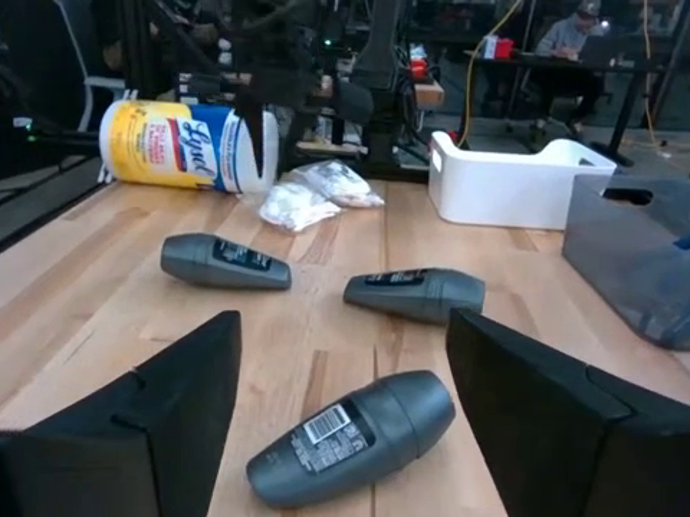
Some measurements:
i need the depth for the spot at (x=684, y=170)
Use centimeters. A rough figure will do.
That's 364 centimeters.
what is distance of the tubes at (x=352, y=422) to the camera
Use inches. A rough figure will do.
9 inches, roughly.
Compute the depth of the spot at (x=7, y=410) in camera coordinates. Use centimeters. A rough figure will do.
About 26 centimeters.
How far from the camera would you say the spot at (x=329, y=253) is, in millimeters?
It's about 478 millimeters away.
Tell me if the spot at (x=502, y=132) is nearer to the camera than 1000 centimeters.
Yes.
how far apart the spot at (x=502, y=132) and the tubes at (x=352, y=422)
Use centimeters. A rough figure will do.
Around 444 centimeters, point to point.
